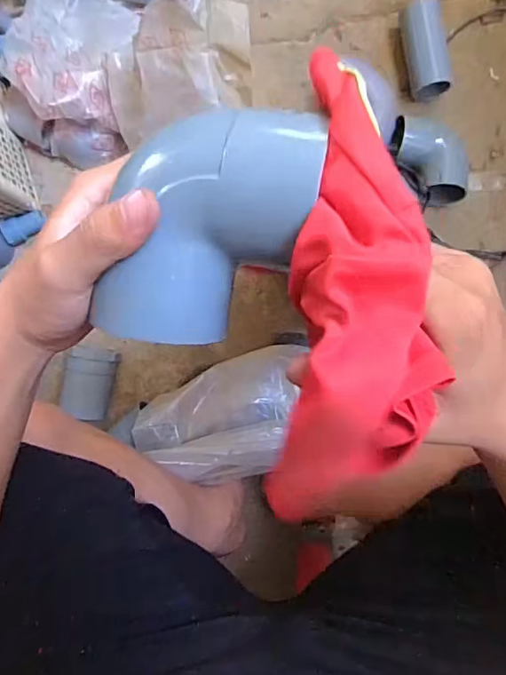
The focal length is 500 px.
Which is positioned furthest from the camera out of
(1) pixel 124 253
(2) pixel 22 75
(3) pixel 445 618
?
(2) pixel 22 75

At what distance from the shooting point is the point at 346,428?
17.9cm

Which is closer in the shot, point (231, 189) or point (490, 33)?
point (231, 189)

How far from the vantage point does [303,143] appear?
18.8cm

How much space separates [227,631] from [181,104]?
62.0cm

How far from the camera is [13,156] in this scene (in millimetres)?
686

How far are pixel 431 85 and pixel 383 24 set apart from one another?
0.13 metres

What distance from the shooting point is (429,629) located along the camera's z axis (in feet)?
1.31

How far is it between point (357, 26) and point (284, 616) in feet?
2.54

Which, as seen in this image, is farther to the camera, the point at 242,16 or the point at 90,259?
the point at 242,16

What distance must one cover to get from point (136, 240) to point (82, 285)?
1.45 inches

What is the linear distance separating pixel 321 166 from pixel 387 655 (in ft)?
1.29

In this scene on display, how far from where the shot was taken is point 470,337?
188mm

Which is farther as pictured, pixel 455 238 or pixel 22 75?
pixel 455 238

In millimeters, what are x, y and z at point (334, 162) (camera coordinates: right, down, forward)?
(30, -65, 185)

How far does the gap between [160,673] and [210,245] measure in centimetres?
35.4

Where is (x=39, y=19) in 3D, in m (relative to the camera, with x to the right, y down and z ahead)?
(-0.284, -0.423, 0.664)

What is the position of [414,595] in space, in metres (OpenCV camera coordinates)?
(0.133, 0.213, 0.411)

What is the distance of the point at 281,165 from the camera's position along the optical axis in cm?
19.0

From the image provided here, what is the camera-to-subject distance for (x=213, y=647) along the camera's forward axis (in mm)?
408

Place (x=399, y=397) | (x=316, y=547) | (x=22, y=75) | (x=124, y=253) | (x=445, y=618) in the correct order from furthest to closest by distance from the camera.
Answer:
(x=316, y=547)
(x=22, y=75)
(x=445, y=618)
(x=124, y=253)
(x=399, y=397)

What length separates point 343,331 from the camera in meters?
0.17

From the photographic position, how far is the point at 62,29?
669mm
